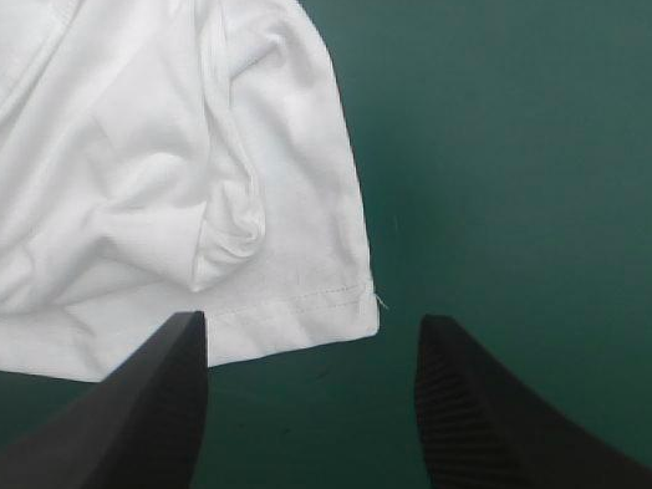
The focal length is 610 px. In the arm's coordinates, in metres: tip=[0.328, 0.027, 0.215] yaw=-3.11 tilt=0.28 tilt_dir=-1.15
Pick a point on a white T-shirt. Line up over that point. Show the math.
White T-shirt: pixel (130, 157)
Going straight down, the gripper lands at: (343, 242)
Gap right in the image ≈ -0.085 m
Gap up in the image ≈ 0.033 m
Image right, in the arm's axes = (cos(yaw), sin(yaw)) = (cos(-3.11), sin(-3.11)) = (-1.000, -0.032)
Image up, in the arm's axes = (-sin(yaw), cos(yaw)) = (0.032, -1.000)
Move = gap right × image right + gap up × image up = -0.085 × (-1.000, -0.032) + 0.033 × (0.032, -1.000) = (0.086, -0.030) m
New position = tip + move = (0.328, 0.027) + (0.086, -0.030) = (0.414, -0.003) m
Distance to move = √(0.086² + (-0.030)²) = 0.091 m
Lined up before moving (within 0.02 m)? 0.091 ≥ 0.02, so no
